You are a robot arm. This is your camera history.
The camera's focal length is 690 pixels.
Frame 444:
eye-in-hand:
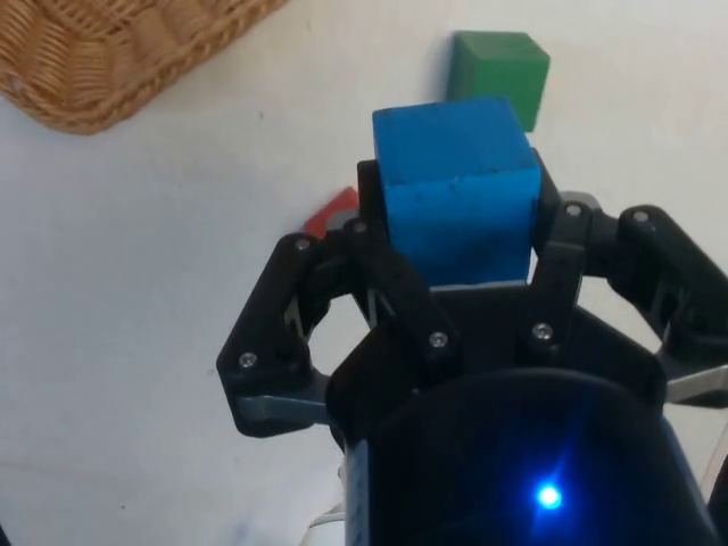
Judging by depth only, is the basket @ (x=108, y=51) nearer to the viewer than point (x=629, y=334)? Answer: Yes.
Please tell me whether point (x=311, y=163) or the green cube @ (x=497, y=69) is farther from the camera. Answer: Point (x=311, y=163).
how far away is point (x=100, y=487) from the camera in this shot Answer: Roughly 68.8 cm.
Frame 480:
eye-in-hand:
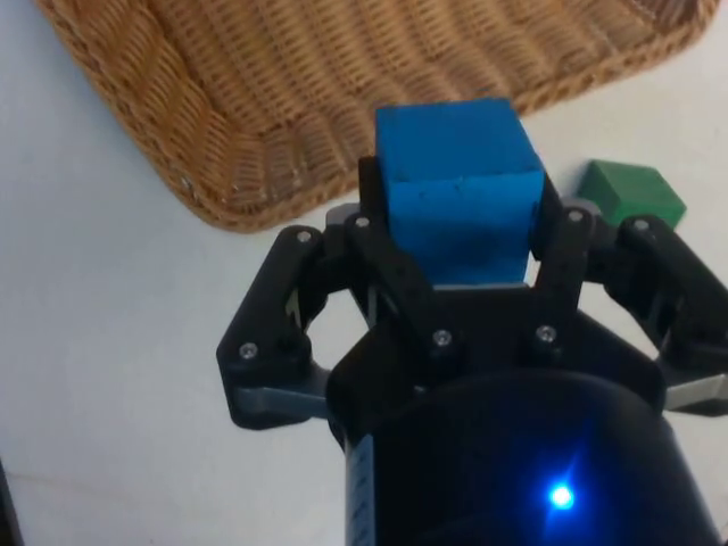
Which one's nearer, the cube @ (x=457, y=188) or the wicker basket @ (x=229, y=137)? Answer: The cube.
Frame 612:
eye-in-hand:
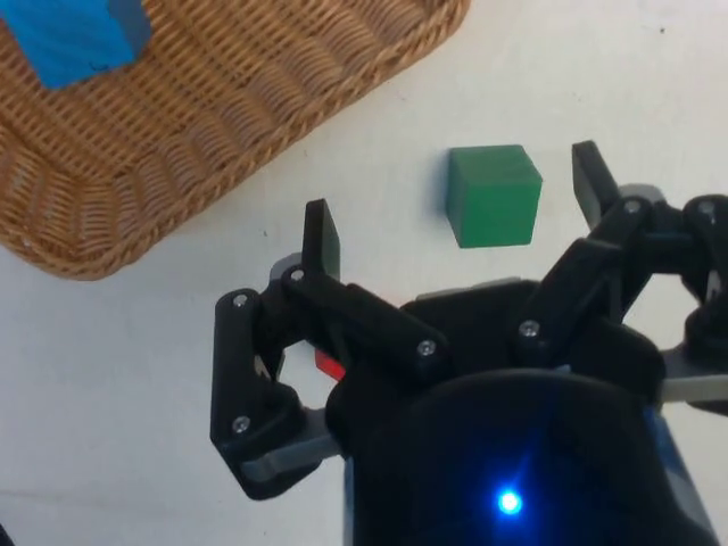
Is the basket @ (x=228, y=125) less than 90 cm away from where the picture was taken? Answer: Yes.
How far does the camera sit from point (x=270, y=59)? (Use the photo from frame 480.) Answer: Roughly 38.6 cm.
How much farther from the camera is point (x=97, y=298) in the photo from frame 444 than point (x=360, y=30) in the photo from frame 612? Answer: 17.2 cm.
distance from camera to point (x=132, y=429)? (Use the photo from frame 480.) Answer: Roughly 59.5 cm.
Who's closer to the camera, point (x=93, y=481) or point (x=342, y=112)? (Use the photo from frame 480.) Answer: Point (x=342, y=112).
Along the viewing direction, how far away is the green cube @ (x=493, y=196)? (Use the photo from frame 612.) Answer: Roughly 43.1 cm.
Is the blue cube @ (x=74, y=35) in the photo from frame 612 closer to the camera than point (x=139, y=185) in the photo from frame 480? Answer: Yes.
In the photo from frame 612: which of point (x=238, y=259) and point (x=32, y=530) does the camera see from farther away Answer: Point (x=32, y=530).
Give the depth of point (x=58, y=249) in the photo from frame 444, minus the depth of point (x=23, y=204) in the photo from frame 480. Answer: 7.4 cm.
